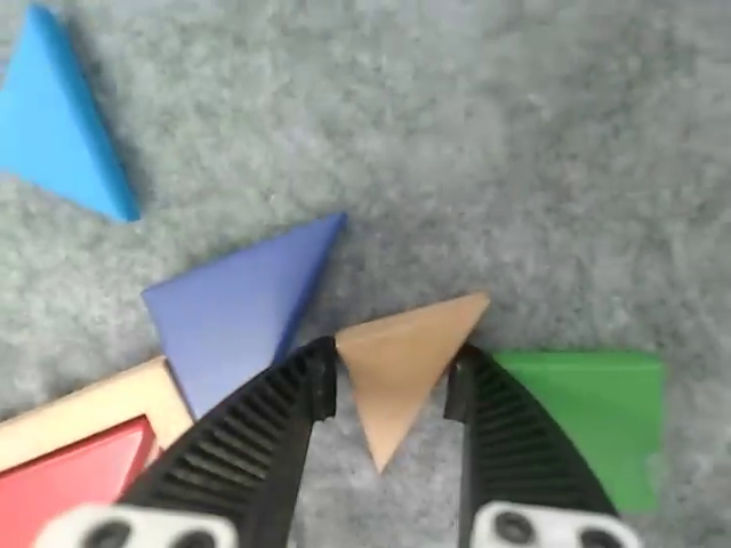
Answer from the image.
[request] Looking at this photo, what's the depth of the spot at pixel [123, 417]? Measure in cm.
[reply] Estimated at 12.0 centimeters.
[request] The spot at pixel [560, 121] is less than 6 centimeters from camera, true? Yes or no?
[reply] No.
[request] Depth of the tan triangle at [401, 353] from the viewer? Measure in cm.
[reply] Looks like 11.2 centimeters.
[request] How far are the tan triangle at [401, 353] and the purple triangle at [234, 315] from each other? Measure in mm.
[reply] They're about 37 millimeters apart.
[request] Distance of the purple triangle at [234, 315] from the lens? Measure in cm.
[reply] 11.4 centimeters.
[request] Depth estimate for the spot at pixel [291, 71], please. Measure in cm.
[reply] I'd estimate 11.3 centimeters.
